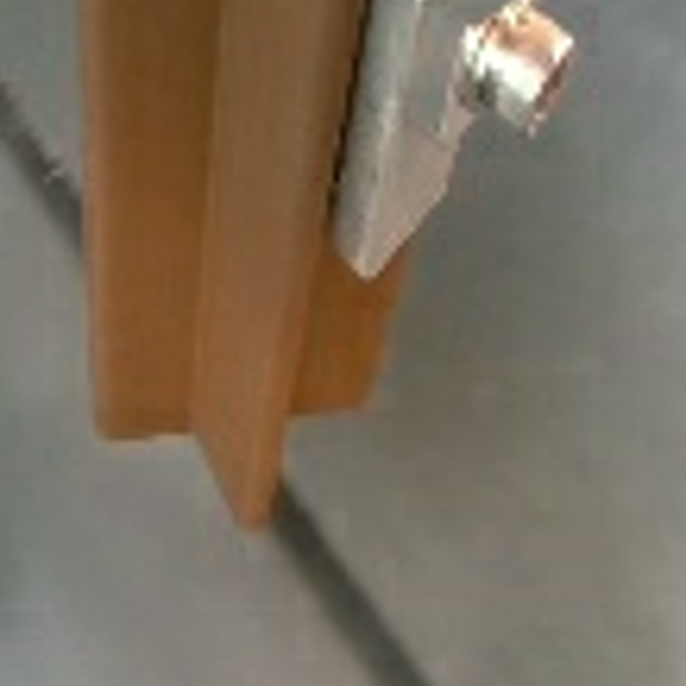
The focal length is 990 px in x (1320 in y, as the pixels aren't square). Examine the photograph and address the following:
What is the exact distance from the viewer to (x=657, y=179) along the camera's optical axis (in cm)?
23.0

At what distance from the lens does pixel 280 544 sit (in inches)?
10.30

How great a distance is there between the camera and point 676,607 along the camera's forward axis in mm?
226

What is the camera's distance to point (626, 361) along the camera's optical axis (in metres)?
0.23

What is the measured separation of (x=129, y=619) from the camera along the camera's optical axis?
24.3cm

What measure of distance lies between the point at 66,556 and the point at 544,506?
4.56 inches

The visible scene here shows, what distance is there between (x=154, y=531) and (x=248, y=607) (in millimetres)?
28

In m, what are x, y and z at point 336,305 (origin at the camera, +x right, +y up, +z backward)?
(-0.001, 0.005, -0.167)

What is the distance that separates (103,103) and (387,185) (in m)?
0.04

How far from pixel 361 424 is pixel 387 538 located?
0.84 inches

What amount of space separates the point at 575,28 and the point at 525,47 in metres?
0.13

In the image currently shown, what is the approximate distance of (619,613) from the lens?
0.23 meters

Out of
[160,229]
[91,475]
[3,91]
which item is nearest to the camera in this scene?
[160,229]

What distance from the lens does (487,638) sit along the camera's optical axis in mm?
239

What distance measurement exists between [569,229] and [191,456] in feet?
0.35

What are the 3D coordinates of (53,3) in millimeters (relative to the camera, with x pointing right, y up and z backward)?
(-87, 77, -286)

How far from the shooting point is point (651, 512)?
22.8 cm

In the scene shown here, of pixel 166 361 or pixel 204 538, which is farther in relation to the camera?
pixel 204 538

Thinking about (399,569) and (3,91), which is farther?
(3,91)

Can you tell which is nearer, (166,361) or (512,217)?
(166,361)

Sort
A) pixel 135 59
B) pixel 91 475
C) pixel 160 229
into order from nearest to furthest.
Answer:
pixel 135 59 < pixel 160 229 < pixel 91 475

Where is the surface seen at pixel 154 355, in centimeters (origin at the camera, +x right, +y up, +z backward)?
(-3.4, -0.2, -17.3)

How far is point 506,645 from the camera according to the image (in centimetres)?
23.7
